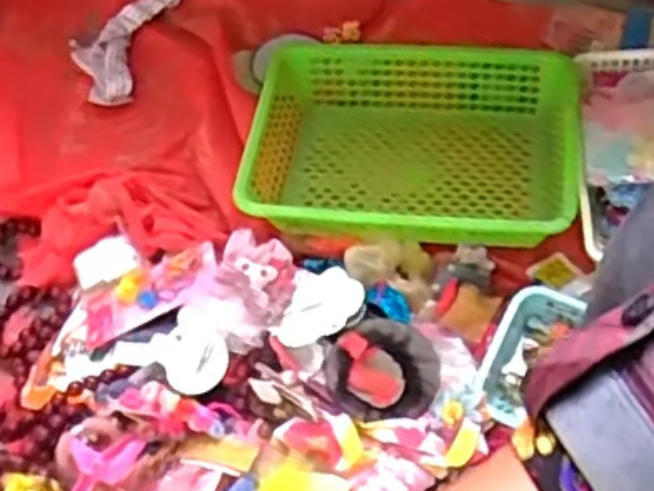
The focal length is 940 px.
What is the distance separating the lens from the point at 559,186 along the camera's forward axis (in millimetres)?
927

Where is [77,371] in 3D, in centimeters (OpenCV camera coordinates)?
(-23.2, 11.9, 91.0)

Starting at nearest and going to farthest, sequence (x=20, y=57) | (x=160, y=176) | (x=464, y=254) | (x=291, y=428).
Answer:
1. (x=291, y=428)
2. (x=464, y=254)
3. (x=160, y=176)
4. (x=20, y=57)

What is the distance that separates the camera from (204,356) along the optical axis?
83.6cm

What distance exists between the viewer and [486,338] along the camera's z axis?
84.5 centimetres

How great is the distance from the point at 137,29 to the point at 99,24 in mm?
77

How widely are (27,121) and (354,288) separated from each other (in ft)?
1.732

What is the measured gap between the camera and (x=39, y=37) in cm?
121.0

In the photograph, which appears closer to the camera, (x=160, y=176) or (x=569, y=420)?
(x=569, y=420)

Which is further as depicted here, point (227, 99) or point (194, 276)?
point (227, 99)

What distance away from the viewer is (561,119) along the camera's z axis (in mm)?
968

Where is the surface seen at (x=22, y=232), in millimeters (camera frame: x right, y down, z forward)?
(-323, -14, 1037)

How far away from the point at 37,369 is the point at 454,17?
60.8cm

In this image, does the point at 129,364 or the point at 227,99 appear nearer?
the point at 129,364

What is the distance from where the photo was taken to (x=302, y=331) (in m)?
0.812

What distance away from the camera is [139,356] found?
867mm

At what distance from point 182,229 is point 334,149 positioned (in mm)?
195

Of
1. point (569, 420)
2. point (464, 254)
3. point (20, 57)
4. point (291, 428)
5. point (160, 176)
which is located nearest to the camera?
point (569, 420)

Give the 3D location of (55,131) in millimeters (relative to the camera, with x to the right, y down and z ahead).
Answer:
(-314, -134, 1129)

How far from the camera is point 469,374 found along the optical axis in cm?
80.8

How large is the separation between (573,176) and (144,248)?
439mm

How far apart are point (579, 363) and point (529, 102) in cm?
72.8

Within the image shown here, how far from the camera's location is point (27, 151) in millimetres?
1124
